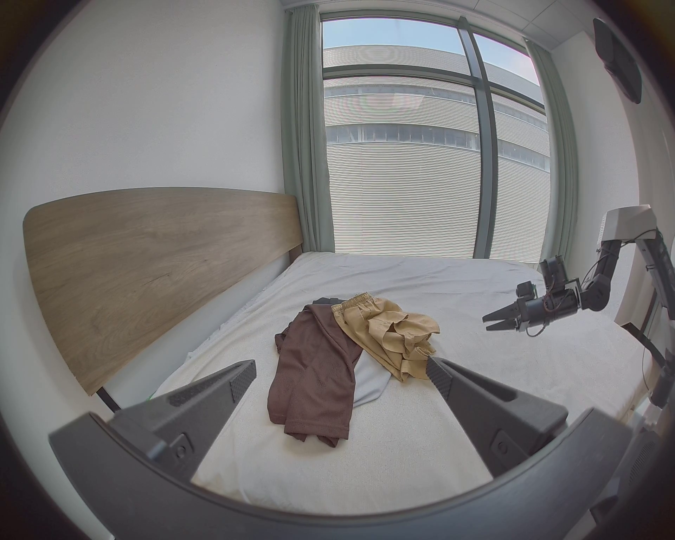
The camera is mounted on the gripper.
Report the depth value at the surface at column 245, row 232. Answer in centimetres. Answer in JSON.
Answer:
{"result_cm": 78.1}
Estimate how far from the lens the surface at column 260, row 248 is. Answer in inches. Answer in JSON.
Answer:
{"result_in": 35.4}
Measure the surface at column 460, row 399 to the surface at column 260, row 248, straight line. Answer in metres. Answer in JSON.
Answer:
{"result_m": 0.967}
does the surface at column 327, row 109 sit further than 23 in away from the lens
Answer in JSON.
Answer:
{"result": true}
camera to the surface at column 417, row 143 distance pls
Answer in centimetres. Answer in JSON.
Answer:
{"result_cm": 123.7}
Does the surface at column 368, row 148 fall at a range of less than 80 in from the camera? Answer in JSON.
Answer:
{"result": true}
